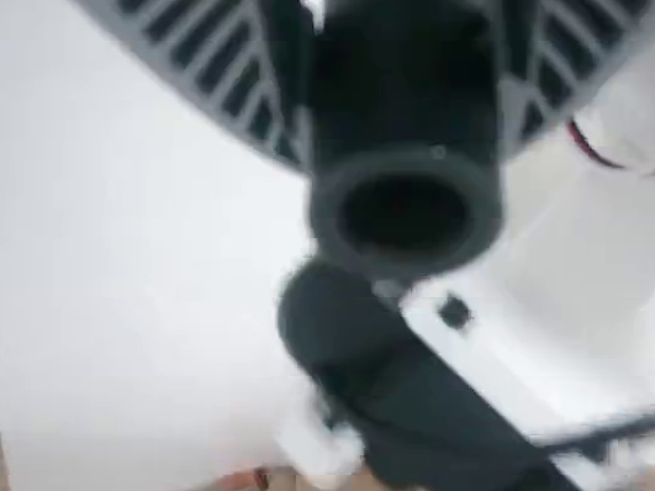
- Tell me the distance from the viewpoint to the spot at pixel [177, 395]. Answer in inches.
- around 12.7 inches
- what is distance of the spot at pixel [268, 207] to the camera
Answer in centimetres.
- around 32.2 centimetres
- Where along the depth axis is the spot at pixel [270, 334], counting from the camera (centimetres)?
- around 31.0 centimetres
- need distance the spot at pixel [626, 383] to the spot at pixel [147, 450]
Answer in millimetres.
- around 257 millimetres
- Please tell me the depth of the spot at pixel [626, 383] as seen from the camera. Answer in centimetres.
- around 25.3 centimetres
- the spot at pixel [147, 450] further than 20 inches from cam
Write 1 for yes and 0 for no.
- 0
